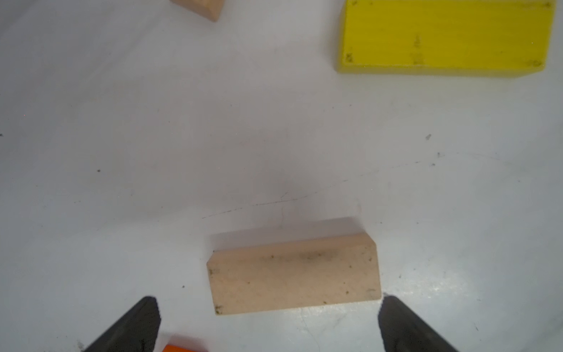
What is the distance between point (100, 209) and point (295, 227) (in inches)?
4.61

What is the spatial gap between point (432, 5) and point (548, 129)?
83 millimetres

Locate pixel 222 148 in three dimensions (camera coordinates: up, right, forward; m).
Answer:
(0.014, -0.033, 0.133)

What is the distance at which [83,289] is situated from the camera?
146mm

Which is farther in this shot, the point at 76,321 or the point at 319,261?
the point at 76,321

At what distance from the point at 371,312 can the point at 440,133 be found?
98mm

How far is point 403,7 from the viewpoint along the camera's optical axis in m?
0.11

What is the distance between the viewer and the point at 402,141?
0.423ft

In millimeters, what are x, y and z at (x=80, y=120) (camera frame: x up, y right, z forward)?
(30, -117, 134)

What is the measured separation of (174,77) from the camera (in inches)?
5.09

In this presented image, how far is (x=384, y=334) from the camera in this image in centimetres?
9.6

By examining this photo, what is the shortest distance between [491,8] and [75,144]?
22.0 cm

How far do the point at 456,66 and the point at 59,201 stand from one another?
22.4cm

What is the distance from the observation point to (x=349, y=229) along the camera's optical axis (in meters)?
0.14

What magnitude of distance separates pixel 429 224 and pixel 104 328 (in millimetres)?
204

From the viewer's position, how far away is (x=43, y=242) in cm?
14.3

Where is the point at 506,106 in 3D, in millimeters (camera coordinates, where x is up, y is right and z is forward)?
(32, 111, 126)

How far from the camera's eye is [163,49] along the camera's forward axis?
0.419 feet

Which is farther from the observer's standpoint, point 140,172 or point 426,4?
point 140,172

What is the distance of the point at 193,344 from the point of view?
0.15 m

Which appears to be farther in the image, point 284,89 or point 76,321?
point 76,321
